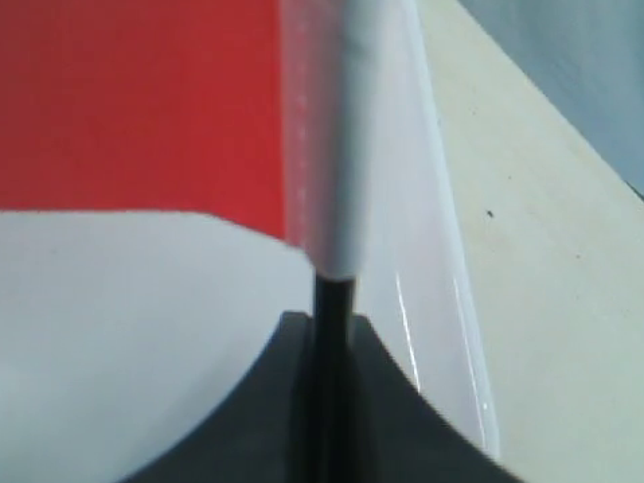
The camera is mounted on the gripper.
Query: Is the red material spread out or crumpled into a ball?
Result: Spread out.
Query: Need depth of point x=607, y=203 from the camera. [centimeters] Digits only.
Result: 27.2
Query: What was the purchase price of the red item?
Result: The photo cannot show this.
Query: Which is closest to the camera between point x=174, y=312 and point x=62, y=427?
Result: point x=62, y=427
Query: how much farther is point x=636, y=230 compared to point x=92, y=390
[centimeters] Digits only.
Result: 13.7
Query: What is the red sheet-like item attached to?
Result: The red item is attached to a pale sleeve on a black rod.
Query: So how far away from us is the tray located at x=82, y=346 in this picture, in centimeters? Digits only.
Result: 14.2
